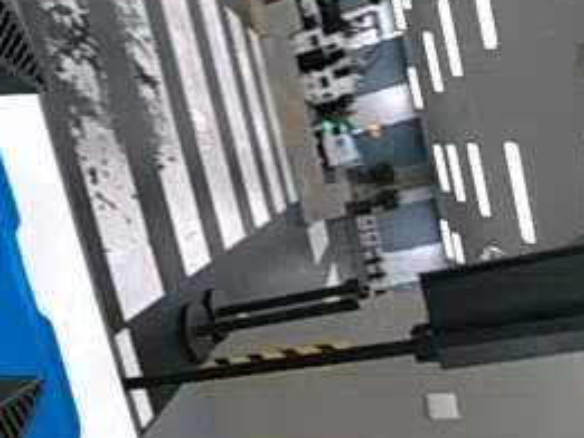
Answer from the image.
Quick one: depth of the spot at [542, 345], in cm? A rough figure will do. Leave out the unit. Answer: 163
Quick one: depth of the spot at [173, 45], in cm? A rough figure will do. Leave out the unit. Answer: 318
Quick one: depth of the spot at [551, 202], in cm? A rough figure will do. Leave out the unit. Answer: 515
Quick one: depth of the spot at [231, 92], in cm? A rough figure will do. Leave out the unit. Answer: 440
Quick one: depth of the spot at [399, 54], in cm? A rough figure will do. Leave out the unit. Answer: 1263
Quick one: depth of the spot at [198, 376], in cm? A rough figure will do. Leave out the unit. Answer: 172
